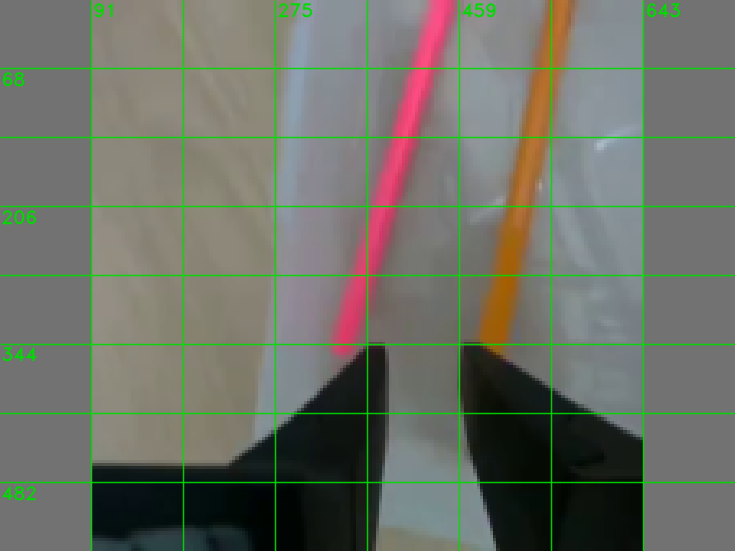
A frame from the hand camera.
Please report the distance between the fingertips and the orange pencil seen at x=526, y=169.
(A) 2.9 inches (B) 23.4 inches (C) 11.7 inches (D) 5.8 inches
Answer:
A
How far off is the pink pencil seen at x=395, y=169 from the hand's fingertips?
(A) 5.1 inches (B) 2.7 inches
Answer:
B
